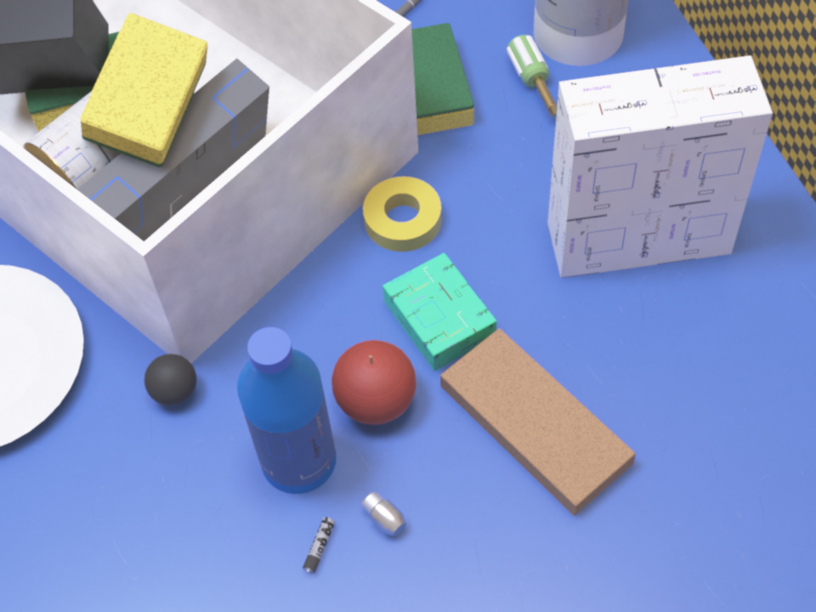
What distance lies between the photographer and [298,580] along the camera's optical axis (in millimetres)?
1017

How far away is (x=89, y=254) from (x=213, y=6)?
33.9 centimetres

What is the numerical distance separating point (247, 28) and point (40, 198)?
0.313 meters

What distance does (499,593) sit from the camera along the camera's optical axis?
3.296ft

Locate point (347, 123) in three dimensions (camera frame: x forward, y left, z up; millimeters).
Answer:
(1100, 50, 151)

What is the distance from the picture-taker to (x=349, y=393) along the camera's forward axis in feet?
3.419

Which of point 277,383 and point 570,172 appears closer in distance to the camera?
point 277,383

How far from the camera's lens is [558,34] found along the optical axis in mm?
1253

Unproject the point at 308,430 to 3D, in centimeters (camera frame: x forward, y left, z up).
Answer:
(97.5, 7.3, -9.2)

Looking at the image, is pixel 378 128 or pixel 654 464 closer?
pixel 654 464

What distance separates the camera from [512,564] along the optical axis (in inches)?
40.01

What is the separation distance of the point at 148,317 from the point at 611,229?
389mm

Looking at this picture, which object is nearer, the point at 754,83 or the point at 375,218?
the point at 754,83

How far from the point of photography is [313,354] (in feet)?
3.682

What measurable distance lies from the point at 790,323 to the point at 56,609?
63.9 centimetres

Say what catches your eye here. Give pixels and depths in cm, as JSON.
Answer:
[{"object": "battery", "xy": [319, 545], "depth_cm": 102.0}]

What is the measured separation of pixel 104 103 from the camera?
1.082 m

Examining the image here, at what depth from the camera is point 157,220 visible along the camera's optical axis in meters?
1.169
